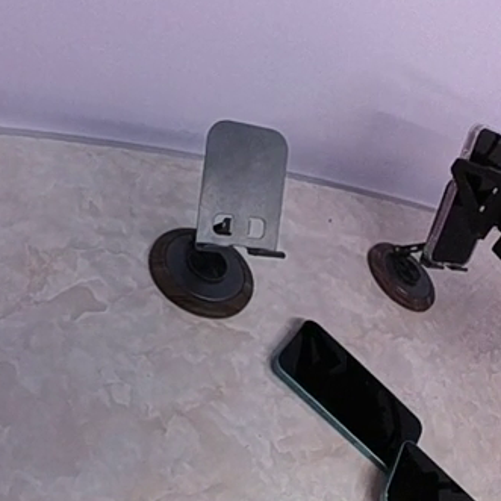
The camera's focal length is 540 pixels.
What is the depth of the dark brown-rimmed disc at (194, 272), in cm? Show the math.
Actual span ≈ 9.3 cm
Edge pixels: (150, 251), (249, 299)
Span in the image = √((249 − 150)² + (299 − 251)²) = 110 px
Depth = focal length × actual span ÷ span in the image = 540 × 9.3 ÷ 110 = 45.7 cm
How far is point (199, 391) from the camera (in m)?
0.39
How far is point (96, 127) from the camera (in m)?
0.52
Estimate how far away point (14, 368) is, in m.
0.34
